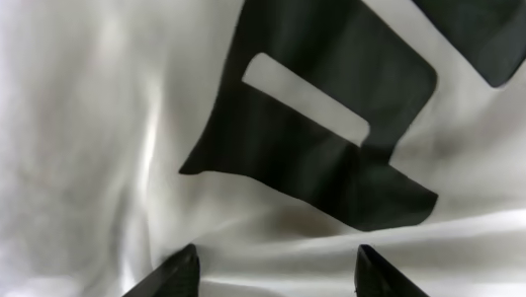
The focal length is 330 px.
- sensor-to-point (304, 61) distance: 4 inches
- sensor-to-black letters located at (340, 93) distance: 4 inches
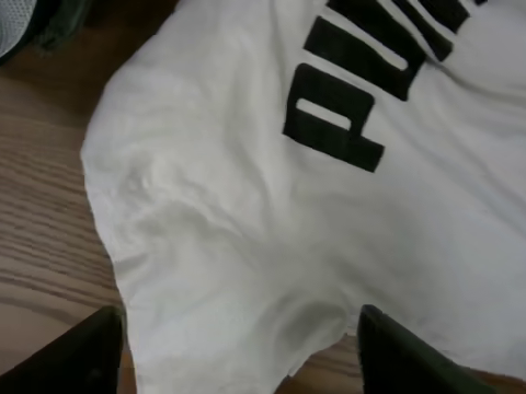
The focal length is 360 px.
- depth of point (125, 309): 10 inches
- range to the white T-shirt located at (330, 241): 11 inches
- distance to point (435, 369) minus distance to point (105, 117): -6 inches
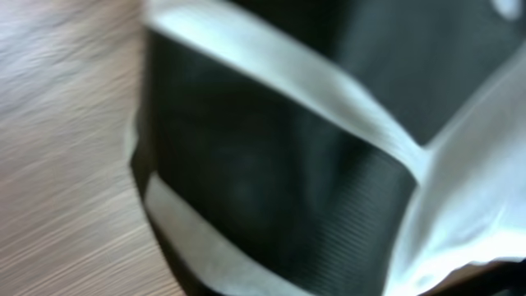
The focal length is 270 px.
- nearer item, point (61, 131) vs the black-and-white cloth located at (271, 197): Point (61, 131)
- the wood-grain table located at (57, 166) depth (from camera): 4 inches
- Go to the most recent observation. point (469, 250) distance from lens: 8 inches
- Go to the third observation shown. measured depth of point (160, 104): 4 inches
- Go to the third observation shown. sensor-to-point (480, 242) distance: 8 inches
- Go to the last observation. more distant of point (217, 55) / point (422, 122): Point (422, 122)
